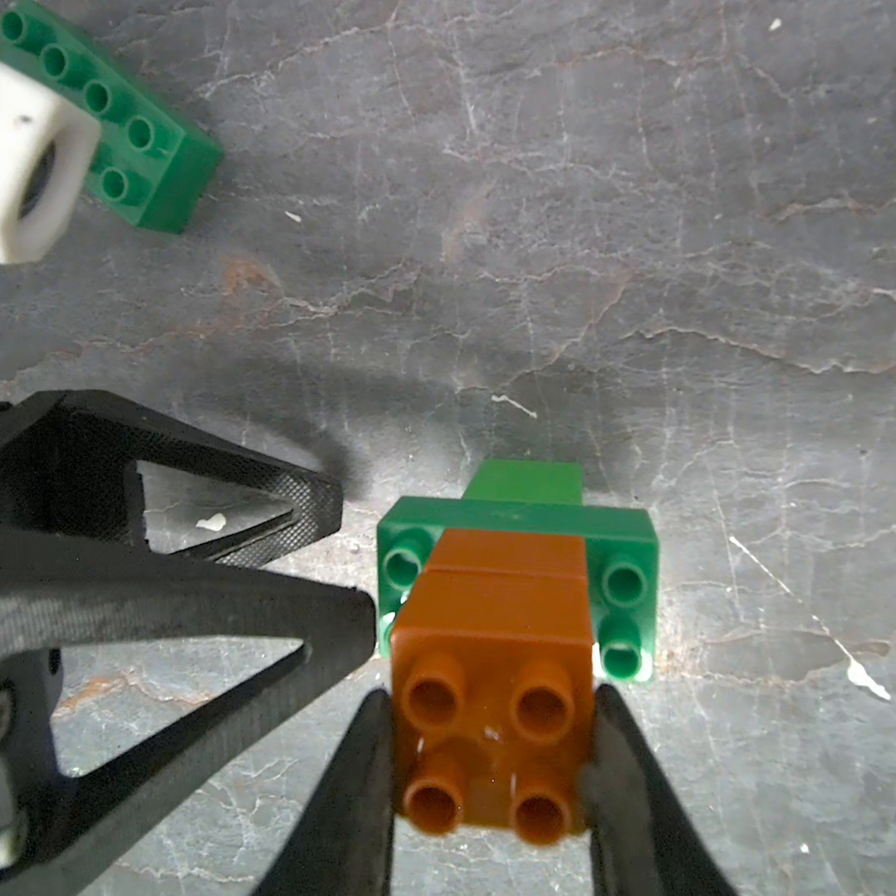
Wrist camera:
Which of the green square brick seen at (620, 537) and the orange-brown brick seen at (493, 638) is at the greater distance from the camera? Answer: The green square brick.
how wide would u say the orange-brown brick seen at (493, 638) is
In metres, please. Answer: 0.030 metres.
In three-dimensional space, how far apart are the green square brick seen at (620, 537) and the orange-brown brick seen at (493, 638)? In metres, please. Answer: 0.046 metres.
